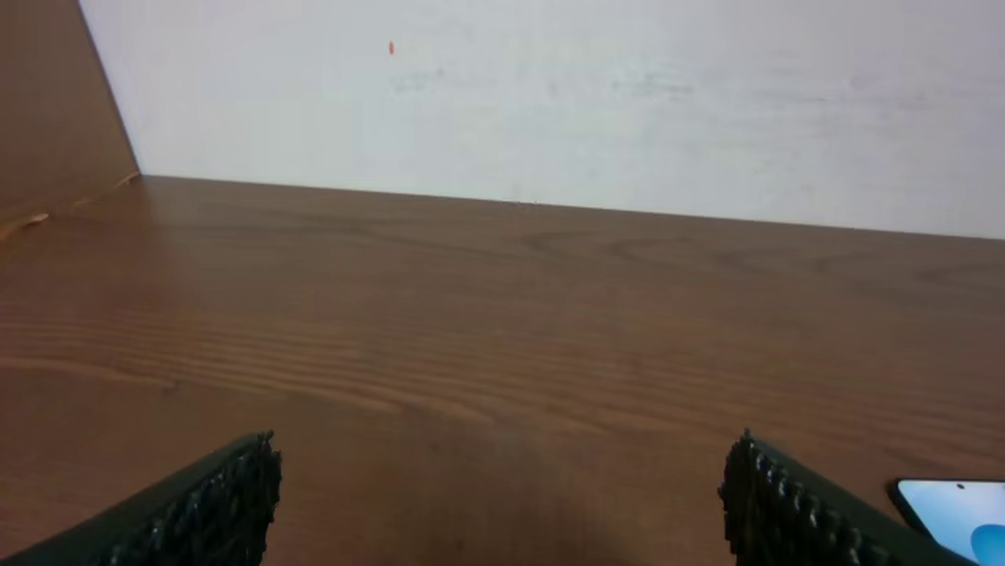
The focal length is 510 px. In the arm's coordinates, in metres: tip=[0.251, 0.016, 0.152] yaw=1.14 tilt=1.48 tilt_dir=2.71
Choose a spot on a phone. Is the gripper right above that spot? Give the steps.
Phone: pixel (950, 508)
Where the gripper would land: below the image
Offset right in the image ≈ 0.241 m
Offset up in the image ≈ 0.102 m
Image right, in the arm's axes = (cos(yaw), sin(yaw)) = (cos(1.14), sin(1.14)) = (0.418, 0.909)
Image up, in the arm's axes = (-sin(yaw), cos(yaw)) = (-0.909, 0.418)
Move = offset right × image right + offset up × image up = 0.241 × (0.418, 0.909) + 0.102 × (-0.909, 0.418) = (0.008, 0.262) m
New position = tip + move = (0.251, 0.016) + (0.008, 0.262) = (0.259, 0.278) m
Length of the move = √(0.008² + 0.262²) = 0.262 m
Lined up (within 0.02 m)? 0.262 ≥ 0.02, so no
